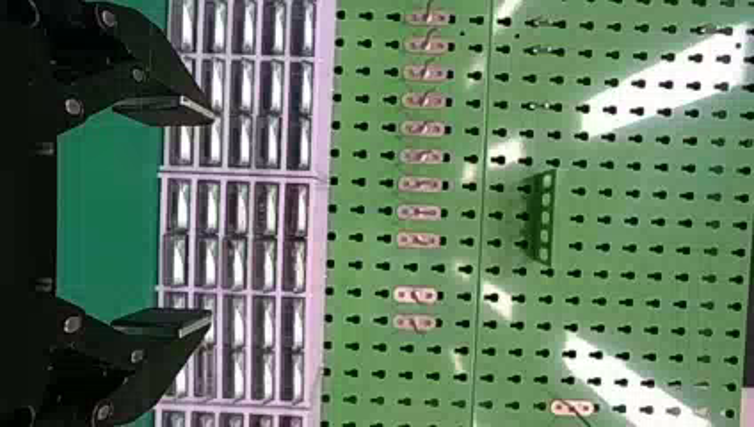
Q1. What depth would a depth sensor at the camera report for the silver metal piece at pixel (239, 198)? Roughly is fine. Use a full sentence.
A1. The silver metal piece at pixel (239, 198) sits 0.54 m from the camera.

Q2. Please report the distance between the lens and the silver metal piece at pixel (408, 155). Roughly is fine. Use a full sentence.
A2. The range from the camera to the silver metal piece at pixel (408, 155) is 0.69 m.

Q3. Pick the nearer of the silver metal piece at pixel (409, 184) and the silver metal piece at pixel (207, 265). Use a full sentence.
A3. From the camera's viewpoint, the closer of the silver metal piece at pixel (409, 184) and the silver metal piece at pixel (207, 265) is the silver metal piece at pixel (207, 265).

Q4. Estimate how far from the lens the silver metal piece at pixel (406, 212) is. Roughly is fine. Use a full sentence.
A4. In this image, the depth of the silver metal piece at pixel (406, 212) is roughly 0.69 m.

